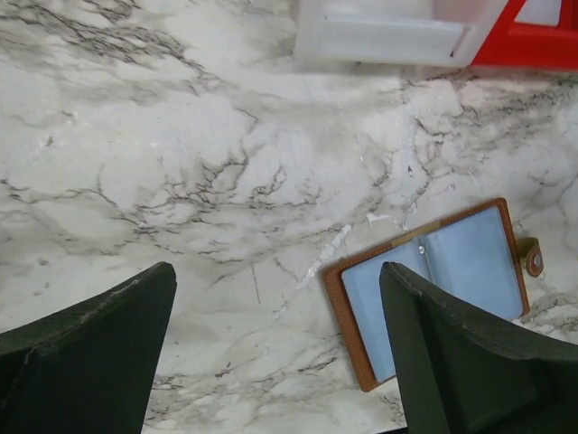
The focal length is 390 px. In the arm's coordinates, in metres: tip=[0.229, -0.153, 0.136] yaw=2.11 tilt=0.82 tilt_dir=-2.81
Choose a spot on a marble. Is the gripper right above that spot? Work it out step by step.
Marble: at (133, 140)
Going straight down, the gripper lands at: (246, 235)
Offset right in the image ~ -0.071 m
Offset up in the image ~ 0.062 m
Image right, in the arm's axes = (cos(yaw), sin(yaw)) = (cos(2.11), sin(2.11)) = (-0.513, 0.858)
Image up, in the arm's axes = (-sin(yaw), cos(yaw)) = (-0.858, -0.513)
Move = offset right * image right + offset up * image up = -0.071 * (-0.513, 0.858) + 0.062 * (-0.858, -0.513) = (-0.017, -0.093) m
Goal = tip + move = (0.229, -0.153) + (-0.017, -0.093) = (0.212, -0.246) m
Length of the move = sqrt((-0.017)**2 + (-0.093)**2) = 0.095 m
Lined up (within 0.02 m)? 0.095 >= 0.02, so no
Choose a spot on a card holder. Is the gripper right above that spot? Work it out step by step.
Card holder: at (462, 250)
Going straight down, the gripper lands at: (246, 235)
Offset right in the image ~ 0.167 m
Offset up in the image ~ -0.016 m
Image right, in the arm's axes = (cos(yaw), sin(yaw)) = (cos(2.11), sin(2.11)) = (-0.513, 0.858)
Image up, in the arm's axes = (-sin(yaw), cos(yaw)) = (-0.858, -0.513)
Move = offset right * image right + offset up * image up = 0.167 * (-0.513, 0.858) + (-0.016) * (-0.858, -0.513) = (-0.072, 0.151) m
Goal = tip + move = (0.229, -0.153) + (-0.072, 0.151) = (0.157, -0.002) m
Length of the move = sqrt((-0.072)**2 + 0.151**2) = 0.167 m
Lined up (within 0.02 m)? 0.167 >= 0.02, so no
